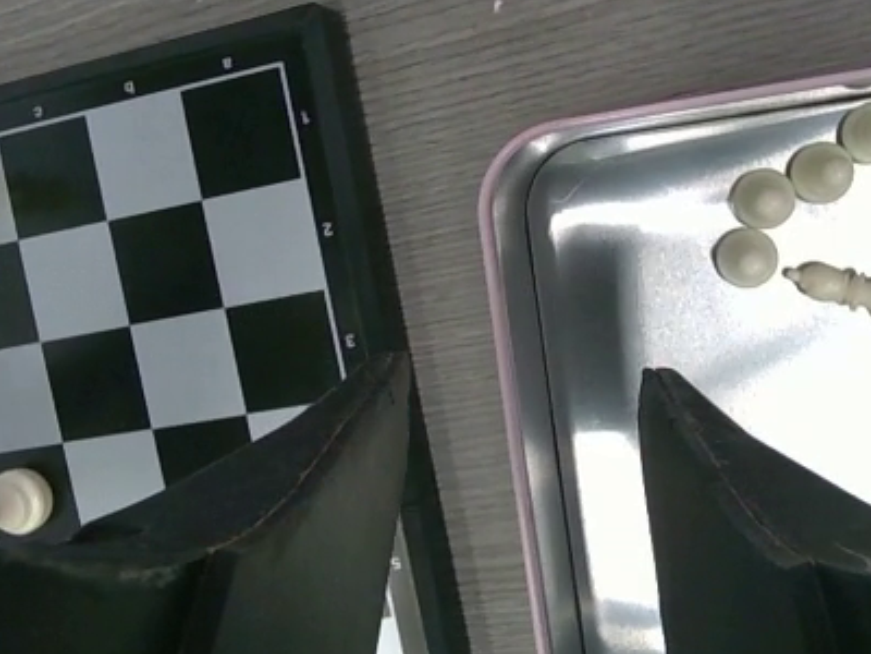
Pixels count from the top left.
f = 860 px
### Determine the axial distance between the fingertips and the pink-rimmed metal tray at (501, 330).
The pink-rimmed metal tray at (501, 330) is 3.2 cm ahead.

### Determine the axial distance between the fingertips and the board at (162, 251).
The board at (162, 251) is 8.3 cm ahead.

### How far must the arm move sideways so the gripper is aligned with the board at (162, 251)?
About 10.6 cm to the left, I think.

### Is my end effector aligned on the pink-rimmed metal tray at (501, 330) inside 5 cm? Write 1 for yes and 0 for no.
1

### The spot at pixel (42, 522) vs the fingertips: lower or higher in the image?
The spot at pixel (42, 522) is lower in the image.

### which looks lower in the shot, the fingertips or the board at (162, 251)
In the shot, the fingertips appear lower than the board at (162, 251).

